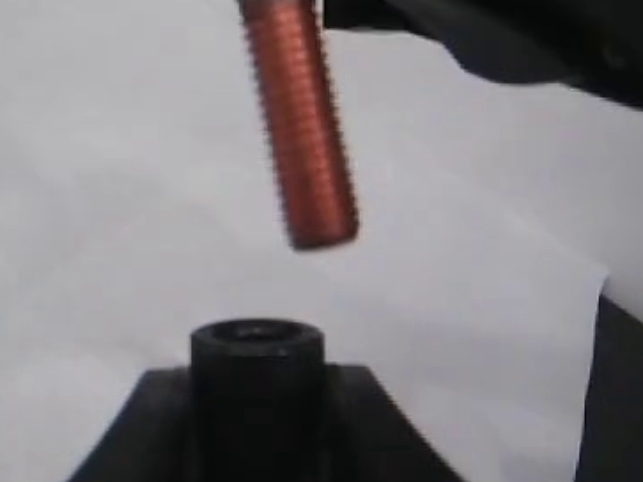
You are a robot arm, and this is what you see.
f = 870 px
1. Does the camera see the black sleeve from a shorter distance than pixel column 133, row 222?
Yes.
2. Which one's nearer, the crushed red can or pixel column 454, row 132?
Not visible.
